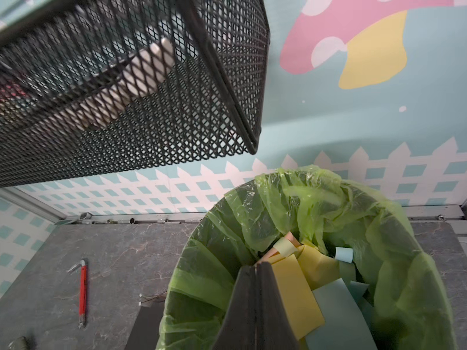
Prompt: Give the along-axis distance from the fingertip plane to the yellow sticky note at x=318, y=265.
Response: 0.11 m along the approach axis.

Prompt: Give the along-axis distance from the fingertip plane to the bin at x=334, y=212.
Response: 0.10 m along the approach axis.

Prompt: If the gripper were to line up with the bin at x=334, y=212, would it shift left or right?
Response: Going by the photo, right.

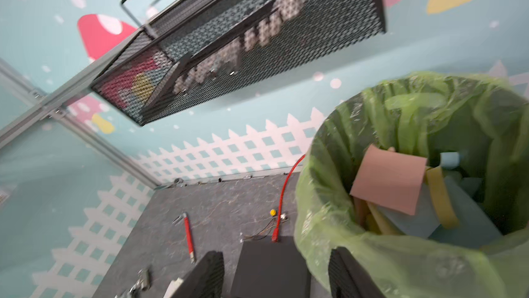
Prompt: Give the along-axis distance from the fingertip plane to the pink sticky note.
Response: 0.17 m along the approach axis.

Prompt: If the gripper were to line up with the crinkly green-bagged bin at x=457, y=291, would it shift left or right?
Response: Going by the photo, right.

